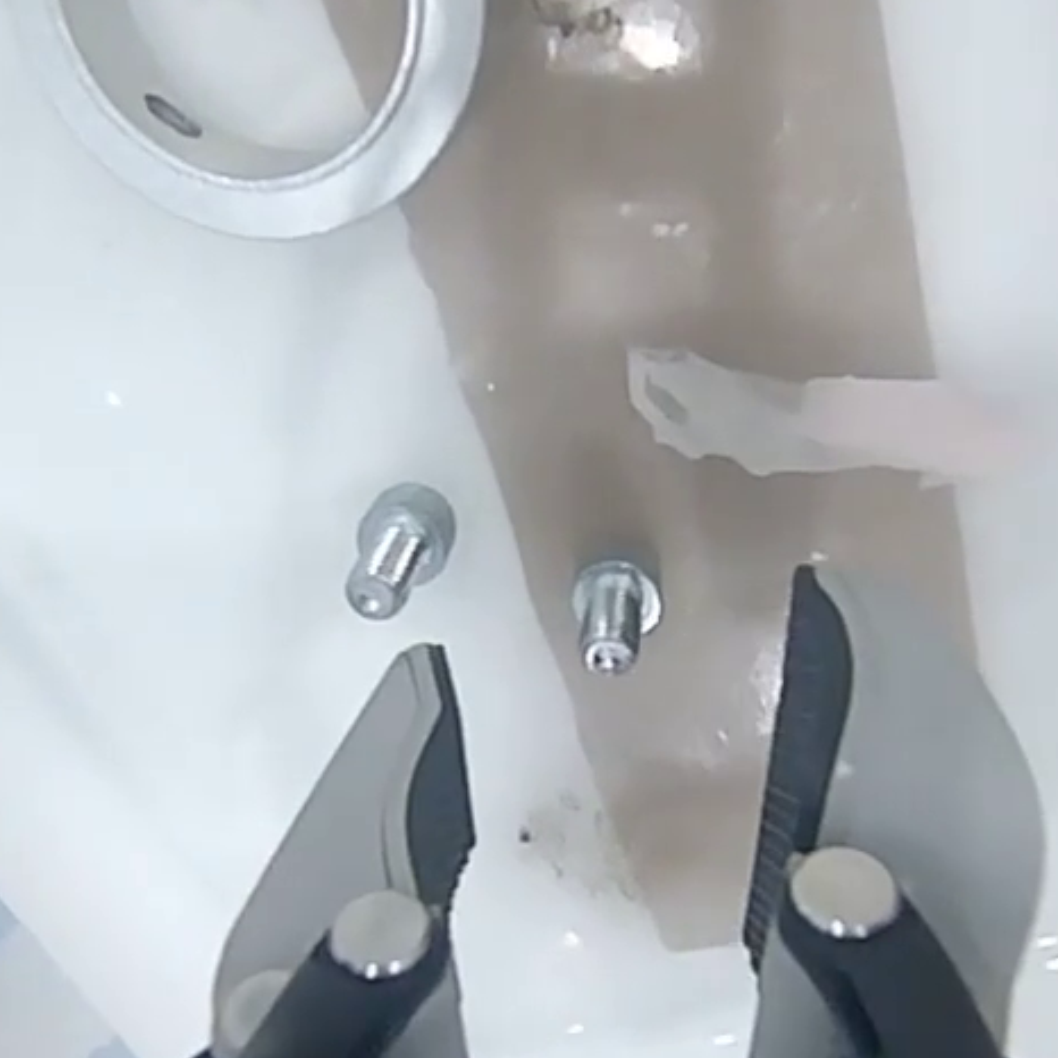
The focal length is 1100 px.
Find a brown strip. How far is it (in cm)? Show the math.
Position in the image: (684, 189)
Edges: (408, 228), (887, 49)
Apparent size = sqrt((887 - 408)**2 + (228 - 49)**2) = 511 px
Actual size ~ 5.8 cm
Depth = focal length * actual size / apparent size = 1100 * 5.8 / 511 = 12.5 cm
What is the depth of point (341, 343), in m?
0.141
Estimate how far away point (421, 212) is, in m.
0.131
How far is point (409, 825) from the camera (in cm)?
10.4
